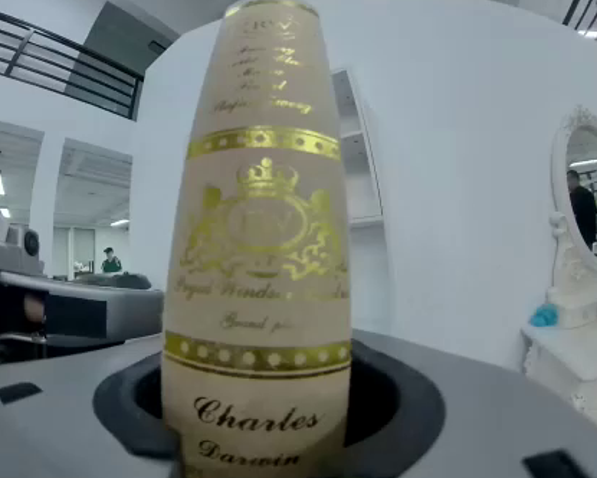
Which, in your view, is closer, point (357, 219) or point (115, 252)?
point (357, 219)

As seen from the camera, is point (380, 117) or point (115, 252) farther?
point (115, 252)

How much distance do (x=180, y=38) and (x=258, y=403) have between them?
136.76 inches

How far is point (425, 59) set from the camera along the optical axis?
0.816m

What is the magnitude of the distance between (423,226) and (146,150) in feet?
8.131

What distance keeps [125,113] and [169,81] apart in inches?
36.33

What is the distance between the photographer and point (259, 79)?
0.217 feet

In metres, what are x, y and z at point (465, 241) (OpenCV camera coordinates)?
(0.666, 0.020, 0.773)

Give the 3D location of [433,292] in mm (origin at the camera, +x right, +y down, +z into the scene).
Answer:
(545, 222, 813)

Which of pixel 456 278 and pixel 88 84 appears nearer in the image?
pixel 456 278

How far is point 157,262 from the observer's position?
1.579m

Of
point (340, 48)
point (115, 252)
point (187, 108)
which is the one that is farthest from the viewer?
point (115, 252)

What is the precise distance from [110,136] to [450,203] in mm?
2956

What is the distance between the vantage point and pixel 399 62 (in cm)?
87.1

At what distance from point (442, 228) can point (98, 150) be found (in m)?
2.987

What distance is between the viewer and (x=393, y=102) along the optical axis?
89.3 cm

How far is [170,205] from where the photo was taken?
5.094ft

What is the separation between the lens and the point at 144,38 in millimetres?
2247

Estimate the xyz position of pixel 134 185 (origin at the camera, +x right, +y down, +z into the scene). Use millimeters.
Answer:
(-1737, -552, 1878)

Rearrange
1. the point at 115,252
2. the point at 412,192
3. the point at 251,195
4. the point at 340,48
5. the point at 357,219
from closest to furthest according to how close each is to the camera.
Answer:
the point at 251,195
the point at 357,219
the point at 412,192
the point at 340,48
the point at 115,252

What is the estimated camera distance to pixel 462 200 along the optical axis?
781 millimetres

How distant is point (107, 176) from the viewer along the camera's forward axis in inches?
91.48

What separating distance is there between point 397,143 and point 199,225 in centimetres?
105.0
